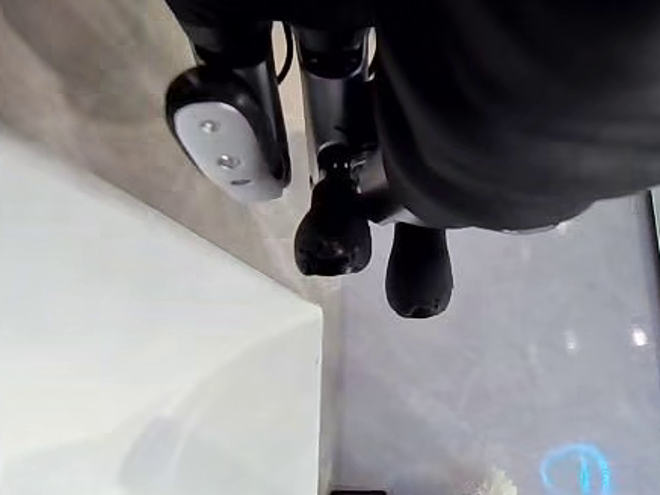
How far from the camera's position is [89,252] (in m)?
0.09

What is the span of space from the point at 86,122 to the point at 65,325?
4.7 cm

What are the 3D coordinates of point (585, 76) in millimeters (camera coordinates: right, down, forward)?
(29, -20, 48)

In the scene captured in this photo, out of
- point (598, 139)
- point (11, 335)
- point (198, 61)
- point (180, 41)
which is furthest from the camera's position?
point (180, 41)

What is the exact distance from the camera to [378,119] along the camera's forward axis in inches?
2.87

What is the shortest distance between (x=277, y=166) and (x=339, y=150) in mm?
20

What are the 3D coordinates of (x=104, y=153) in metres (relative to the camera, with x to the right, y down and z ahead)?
(-0.045, -0.019, 0.100)

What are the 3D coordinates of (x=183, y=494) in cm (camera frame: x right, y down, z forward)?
(-3.9, 6.7, 13.7)

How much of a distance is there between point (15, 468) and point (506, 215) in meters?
0.10

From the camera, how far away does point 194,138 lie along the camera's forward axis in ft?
0.36

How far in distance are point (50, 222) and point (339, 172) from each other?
0.183 ft

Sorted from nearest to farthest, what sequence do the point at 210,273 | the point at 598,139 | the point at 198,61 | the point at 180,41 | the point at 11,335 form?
the point at 598,139
the point at 11,335
the point at 198,61
the point at 210,273
the point at 180,41

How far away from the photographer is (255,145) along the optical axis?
113 mm

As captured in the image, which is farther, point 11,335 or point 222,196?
point 222,196

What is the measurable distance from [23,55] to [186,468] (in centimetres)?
10.9

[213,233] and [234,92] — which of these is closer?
[234,92]

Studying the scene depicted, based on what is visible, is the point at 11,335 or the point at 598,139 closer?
the point at 598,139

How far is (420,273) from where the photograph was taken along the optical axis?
4.45 inches

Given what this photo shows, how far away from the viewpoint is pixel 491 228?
8.5 cm

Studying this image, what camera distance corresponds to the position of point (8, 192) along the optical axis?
0.233 ft

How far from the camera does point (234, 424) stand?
6.04 inches

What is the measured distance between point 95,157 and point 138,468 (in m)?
0.08

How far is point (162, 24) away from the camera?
0.15 meters
